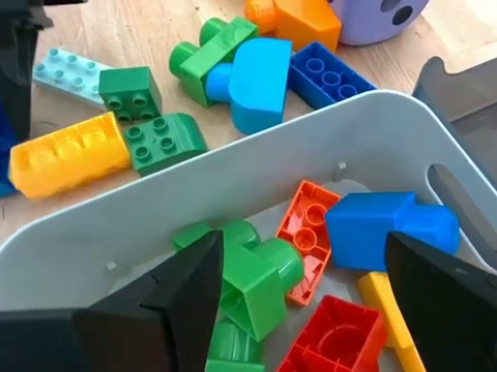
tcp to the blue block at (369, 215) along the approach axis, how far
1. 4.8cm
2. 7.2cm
1
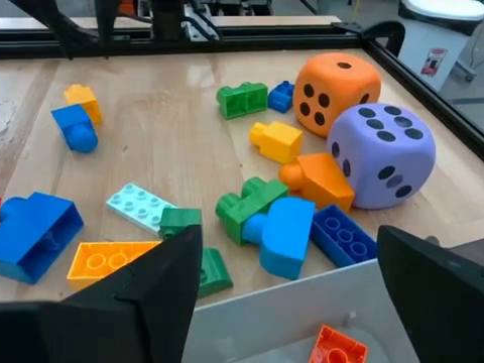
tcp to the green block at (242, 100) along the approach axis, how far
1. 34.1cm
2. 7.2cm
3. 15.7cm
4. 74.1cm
1
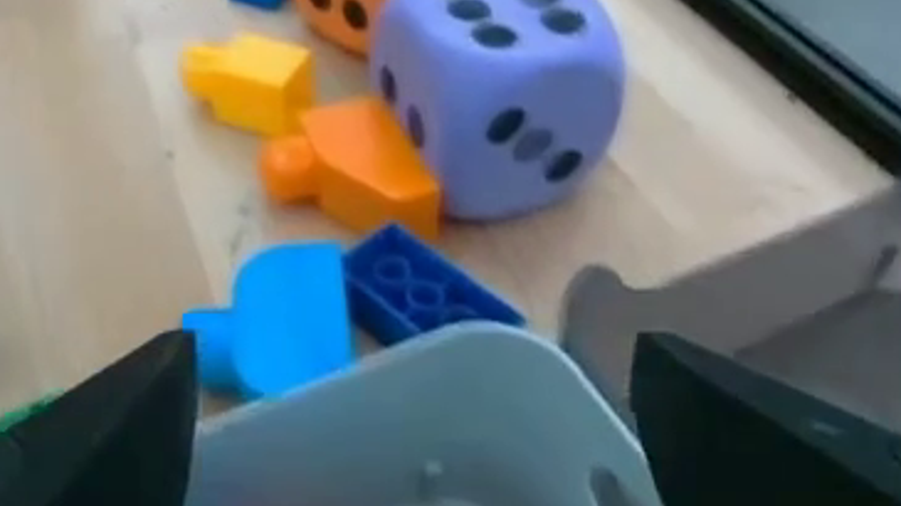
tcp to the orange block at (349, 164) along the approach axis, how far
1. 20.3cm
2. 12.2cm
1
